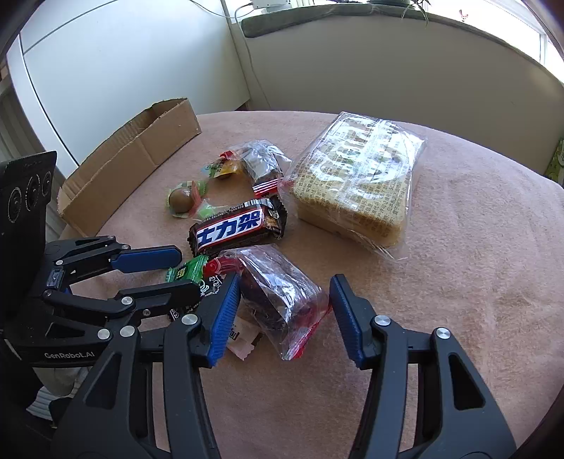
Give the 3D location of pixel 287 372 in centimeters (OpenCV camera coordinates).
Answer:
(0.2, 8.2, 10.0)

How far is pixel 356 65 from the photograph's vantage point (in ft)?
1.537

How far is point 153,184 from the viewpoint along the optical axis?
24.8 cm

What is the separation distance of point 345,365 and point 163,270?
152mm

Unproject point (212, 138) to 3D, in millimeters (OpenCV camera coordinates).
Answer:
(-102, -121, 283)

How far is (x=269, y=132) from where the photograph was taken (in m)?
0.258

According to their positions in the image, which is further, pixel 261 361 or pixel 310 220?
pixel 310 220

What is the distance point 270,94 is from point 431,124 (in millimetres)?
539

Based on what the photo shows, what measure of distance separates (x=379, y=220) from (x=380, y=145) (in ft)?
0.208

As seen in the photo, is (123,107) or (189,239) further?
(123,107)

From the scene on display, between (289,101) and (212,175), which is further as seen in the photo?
(289,101)

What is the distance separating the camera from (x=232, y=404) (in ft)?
0.297

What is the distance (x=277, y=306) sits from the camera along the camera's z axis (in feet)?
0.302

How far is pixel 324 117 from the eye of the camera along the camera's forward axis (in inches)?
10.28

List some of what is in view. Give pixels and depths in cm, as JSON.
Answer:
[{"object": "open cardboard box", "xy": [134, 155], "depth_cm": 23.1}]

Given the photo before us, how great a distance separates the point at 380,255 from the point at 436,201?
7.5cm

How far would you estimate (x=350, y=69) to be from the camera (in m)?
0.485

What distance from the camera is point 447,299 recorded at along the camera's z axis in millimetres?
101
